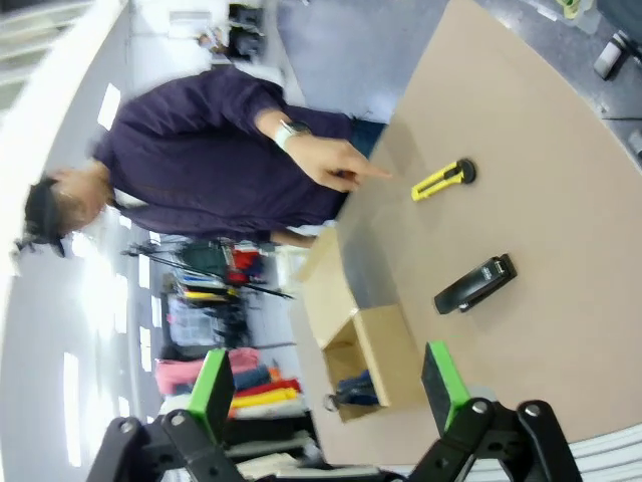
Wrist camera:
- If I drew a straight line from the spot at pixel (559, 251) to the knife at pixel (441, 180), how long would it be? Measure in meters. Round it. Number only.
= 0.2
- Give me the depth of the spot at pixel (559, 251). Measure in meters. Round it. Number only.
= 0.3
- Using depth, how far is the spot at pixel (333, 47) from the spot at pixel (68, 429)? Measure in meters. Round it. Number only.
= 4.2
